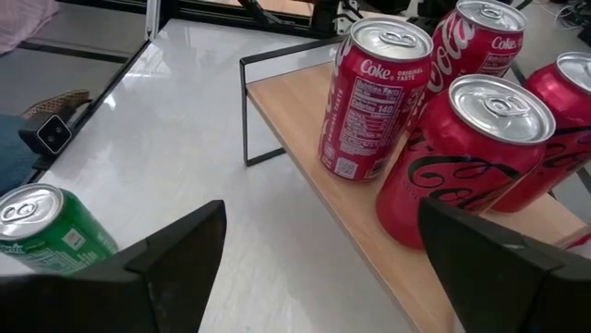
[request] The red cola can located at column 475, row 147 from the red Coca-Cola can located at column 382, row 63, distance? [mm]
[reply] about 73 mm
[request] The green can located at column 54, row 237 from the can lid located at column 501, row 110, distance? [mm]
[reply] about 336 mm
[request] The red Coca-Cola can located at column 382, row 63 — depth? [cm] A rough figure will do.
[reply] about 18 cm
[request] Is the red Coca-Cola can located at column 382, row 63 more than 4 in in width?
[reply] no
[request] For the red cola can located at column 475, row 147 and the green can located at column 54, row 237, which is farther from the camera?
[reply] the green can
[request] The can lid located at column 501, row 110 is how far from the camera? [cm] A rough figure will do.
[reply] about 15 cm
